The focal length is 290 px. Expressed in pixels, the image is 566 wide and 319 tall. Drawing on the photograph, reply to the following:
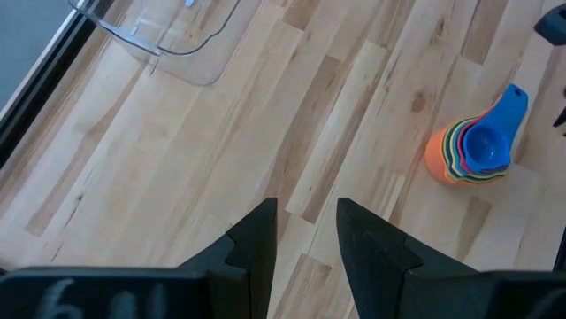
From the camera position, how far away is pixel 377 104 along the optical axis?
0.412 m

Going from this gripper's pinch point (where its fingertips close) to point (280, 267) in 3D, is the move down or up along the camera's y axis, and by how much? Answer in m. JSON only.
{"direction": "down", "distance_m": 0.117}

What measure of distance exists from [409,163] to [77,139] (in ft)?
1.508

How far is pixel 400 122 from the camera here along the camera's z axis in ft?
1.343

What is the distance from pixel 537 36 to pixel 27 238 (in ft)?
2.570

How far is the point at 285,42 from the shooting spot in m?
0.423

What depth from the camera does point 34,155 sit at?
0.382m

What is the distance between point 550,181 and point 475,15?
0.889 ft

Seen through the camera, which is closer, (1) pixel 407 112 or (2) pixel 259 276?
(2) pixel 259 276

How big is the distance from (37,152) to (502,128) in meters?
0.596

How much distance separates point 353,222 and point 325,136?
1.056 feet

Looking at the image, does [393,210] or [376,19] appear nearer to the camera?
[393,210]

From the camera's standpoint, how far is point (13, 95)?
0.388 meters

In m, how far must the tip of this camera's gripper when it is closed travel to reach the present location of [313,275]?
0.292

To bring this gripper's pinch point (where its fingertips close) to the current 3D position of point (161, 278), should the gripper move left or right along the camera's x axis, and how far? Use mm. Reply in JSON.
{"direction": "left", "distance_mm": 25}

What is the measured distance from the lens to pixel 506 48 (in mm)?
435

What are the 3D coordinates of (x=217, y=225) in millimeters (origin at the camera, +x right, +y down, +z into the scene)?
(-89, 84, 377)

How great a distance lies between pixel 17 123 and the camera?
381 mm

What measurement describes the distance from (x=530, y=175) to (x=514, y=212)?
0.059 metres

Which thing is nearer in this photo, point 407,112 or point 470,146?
point 470,146

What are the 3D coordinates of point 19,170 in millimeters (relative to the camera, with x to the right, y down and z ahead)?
(-354, 12, 378)

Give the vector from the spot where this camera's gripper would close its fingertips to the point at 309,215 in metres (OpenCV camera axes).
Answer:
(0.023, 0.053, 0.274)

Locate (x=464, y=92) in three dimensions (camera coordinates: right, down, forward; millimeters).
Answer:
(267, -102, 421)

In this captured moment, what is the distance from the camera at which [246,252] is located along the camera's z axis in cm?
6.4

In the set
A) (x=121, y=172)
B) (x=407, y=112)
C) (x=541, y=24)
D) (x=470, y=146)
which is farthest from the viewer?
(x=407, y=112)

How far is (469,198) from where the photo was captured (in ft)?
1.295

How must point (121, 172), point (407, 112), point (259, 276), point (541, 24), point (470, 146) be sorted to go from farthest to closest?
1. point (407, 112)
2. point (121, 172)
3. point (470, 146)
4. point (541, 24)
5. point (259, 276)
